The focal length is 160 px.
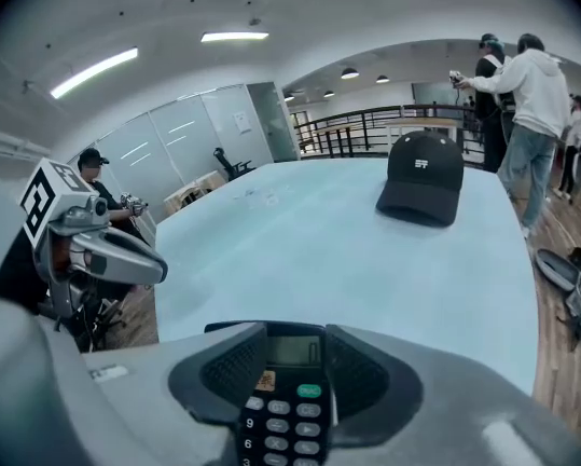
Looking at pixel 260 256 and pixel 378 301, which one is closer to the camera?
pixel 378 301

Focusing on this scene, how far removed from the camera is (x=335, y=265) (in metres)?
0.209

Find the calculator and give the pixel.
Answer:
[285,420]

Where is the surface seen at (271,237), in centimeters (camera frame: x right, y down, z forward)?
(-3.8, 0.9, 31.3)

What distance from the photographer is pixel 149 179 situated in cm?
236.7

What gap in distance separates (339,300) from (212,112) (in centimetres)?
400.8

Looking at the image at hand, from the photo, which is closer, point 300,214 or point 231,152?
point 300,214

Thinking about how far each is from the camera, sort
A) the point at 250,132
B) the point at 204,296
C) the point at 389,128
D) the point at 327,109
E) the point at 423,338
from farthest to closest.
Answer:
the point at 327,109, the point at 250,132, the point at 389,128, the point at 204,296, the point at 423,338

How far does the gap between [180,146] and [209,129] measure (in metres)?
0.676

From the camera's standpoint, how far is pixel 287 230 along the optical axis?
31.7 cm

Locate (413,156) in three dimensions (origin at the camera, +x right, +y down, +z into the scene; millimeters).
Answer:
(213, -137, 231)

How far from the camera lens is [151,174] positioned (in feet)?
7.771

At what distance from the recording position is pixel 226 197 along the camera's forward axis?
672 mm

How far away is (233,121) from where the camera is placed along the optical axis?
3116 millimetres

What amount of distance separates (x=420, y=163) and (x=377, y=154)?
3.548m

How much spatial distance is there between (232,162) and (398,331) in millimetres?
3901

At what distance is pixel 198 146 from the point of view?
281.3cm

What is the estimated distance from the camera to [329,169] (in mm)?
562
